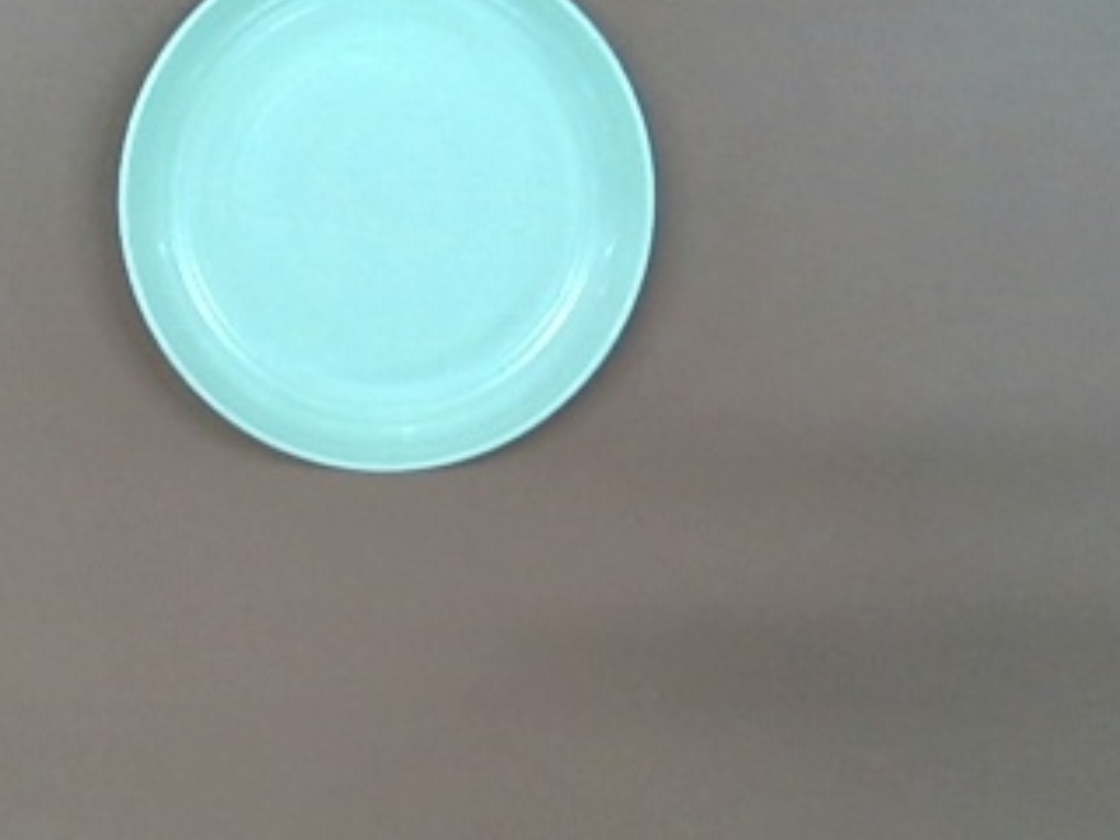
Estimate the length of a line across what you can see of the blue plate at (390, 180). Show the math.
Physical size ≈ 19.8 cm
Edges: (120, 201), (652, 201)
Size in pixels = 652 − 120 = 532 px
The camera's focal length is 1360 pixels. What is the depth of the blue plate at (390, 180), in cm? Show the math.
Distance = focal length × physical size / size in pixels = 1360 × 19.8 / 532 = 50.6 cm
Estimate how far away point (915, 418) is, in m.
0.547
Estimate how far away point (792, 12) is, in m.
0.511
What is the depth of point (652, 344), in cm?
54.0
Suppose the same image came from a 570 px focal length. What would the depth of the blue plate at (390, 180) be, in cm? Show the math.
Distance = focal length × physical size / size in pixels = 570 × 19.8 / 532 = 21.2 cm
